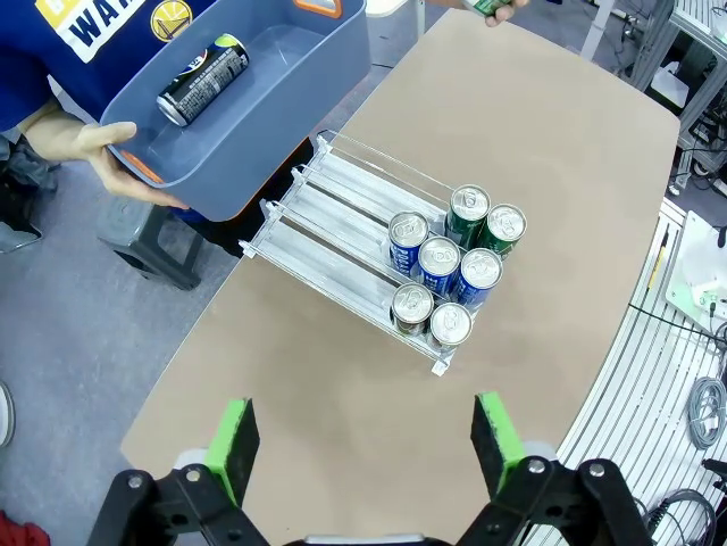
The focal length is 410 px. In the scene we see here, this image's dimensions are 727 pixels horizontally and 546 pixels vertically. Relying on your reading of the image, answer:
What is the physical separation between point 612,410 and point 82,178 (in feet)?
8.335

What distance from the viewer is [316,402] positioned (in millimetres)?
597

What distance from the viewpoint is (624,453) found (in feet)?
2.074

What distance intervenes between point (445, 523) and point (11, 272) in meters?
2.557

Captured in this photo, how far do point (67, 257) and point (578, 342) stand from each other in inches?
87.64

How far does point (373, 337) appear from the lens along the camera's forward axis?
61.8 centimetres

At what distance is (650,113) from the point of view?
0.684 m

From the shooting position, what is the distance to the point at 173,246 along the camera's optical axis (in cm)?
164.4

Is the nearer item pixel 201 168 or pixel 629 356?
pixel 201 168

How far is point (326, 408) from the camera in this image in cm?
59.3

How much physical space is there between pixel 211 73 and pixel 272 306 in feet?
1.210

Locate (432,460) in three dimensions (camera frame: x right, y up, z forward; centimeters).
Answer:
(9.8, -27.2, 55.7)

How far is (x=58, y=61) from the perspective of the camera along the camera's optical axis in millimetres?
373

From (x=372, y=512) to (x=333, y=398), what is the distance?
0.186m

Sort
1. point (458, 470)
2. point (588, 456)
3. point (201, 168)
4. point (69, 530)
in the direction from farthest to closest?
point (69, 530) → point (588, 456) → point (458, 470) → point (201, 168)

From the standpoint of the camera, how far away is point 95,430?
1464 millimetres

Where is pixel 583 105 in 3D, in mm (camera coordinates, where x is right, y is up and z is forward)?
(442, 345, 699)

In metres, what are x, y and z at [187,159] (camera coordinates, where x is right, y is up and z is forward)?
(-0.208, 0.135, 0.436)

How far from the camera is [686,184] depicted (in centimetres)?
151.4

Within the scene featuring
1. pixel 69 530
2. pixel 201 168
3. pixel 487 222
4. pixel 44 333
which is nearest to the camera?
pixel 201 168

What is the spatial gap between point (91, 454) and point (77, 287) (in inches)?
32.01

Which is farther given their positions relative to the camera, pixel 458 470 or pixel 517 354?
pixel 517 354
